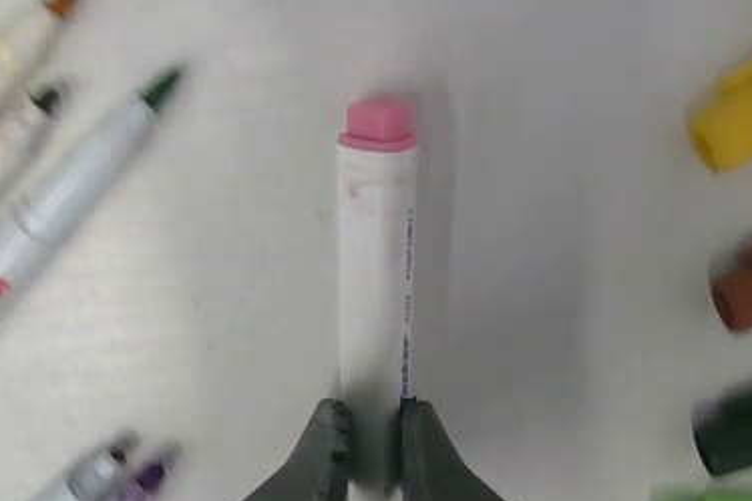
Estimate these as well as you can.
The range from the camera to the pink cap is 123 millimeters.
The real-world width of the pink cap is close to 10 millimeters.
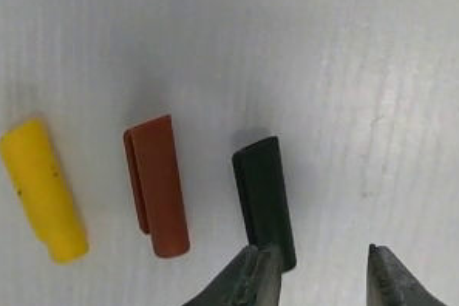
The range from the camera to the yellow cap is 166 millimeters.
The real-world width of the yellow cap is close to 13 millimeters.
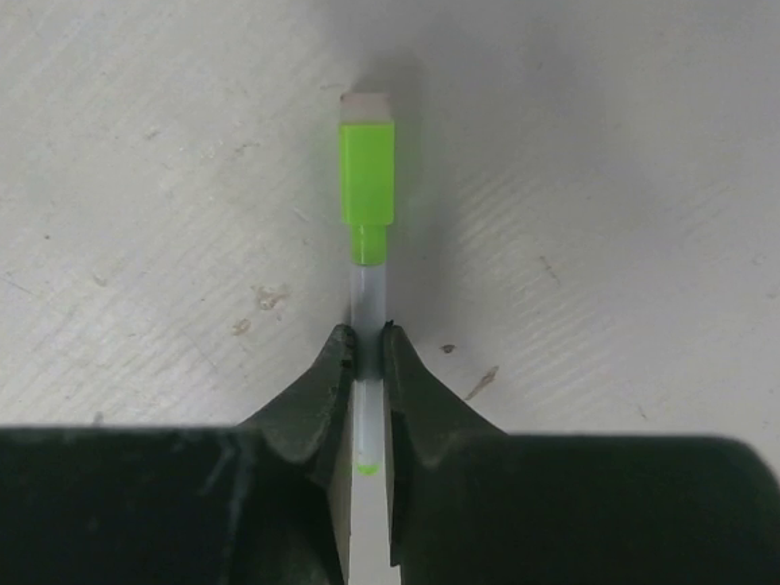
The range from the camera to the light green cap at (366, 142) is 117 millimeters.
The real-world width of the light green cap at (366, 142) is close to 12 millimeters.
